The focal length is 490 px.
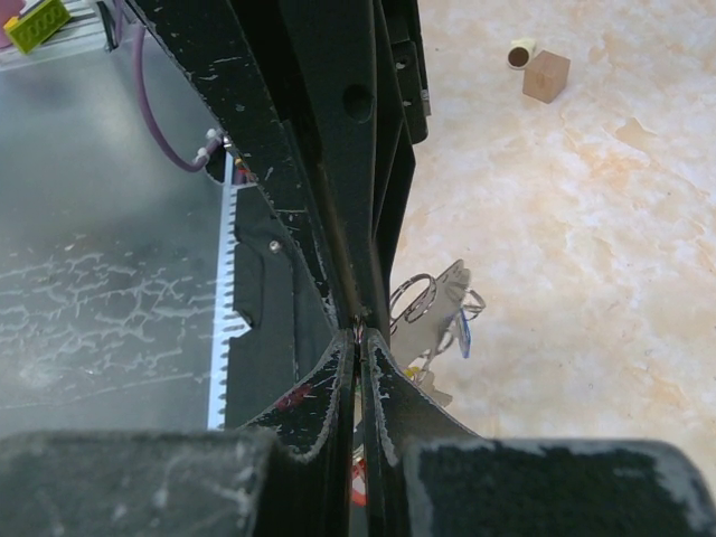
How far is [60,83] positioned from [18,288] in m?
0.316

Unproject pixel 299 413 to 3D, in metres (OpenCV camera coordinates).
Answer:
(-0.010, 0.025, 0.083)

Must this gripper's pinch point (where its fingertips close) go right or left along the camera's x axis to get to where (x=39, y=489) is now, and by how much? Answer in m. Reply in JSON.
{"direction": "left", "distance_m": 0.021}

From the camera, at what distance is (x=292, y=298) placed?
388mm

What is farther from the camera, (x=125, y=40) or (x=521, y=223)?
(x=125, y=40)

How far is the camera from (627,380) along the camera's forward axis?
1.019 ft

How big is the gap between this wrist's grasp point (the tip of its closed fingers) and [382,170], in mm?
54

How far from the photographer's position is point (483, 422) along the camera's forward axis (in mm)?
317

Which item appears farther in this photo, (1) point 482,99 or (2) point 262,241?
(1) point 482,99

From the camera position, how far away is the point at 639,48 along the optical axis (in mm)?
465

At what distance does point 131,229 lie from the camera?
46.4 cm

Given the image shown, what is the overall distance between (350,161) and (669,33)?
0.504 metres

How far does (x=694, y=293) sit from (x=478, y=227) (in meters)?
0.161

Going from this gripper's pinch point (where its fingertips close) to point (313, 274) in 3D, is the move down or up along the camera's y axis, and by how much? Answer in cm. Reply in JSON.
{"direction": "up", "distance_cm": 2.0}

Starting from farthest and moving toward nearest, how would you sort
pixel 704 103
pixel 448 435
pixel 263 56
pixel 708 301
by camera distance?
1. pixel 704 103
2. pixel 708 301
3. pixel 263 56
4. pixel 448 435

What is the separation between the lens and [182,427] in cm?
35.1

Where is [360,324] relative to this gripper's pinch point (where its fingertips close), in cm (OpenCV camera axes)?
(0.0, -0.4, 0.4)

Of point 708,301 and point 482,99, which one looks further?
point 482,99

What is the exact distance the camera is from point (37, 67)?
65.8 centimetres

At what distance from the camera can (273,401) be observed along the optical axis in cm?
34.8

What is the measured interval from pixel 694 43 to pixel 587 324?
32.9cm

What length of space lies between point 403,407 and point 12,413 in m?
0.419

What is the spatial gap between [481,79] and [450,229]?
187 mm

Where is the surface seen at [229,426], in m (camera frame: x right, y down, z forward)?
(-0.091, 0.112, 0.344)

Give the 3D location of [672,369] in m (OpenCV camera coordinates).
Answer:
(0.207, 0.067, 0.309)

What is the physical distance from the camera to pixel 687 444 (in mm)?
285

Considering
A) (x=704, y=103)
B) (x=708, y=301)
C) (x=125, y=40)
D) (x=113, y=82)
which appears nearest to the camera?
(x=708, y=301)
